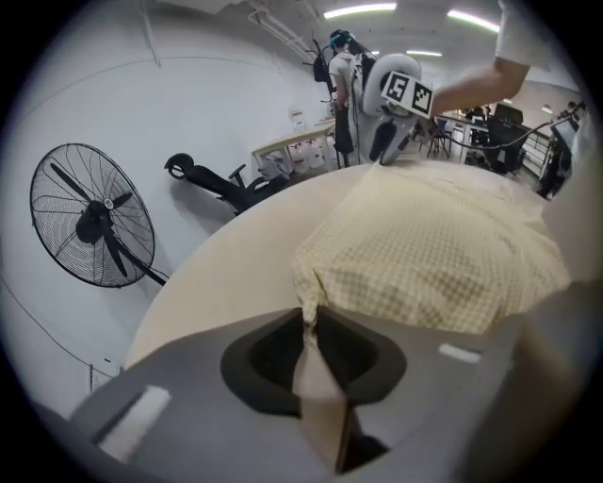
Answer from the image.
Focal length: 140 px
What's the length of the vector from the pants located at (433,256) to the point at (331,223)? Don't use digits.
Twelve centimetres
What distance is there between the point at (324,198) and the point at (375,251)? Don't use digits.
Fourteen centimetres
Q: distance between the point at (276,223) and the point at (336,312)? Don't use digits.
Seventeen centimetres
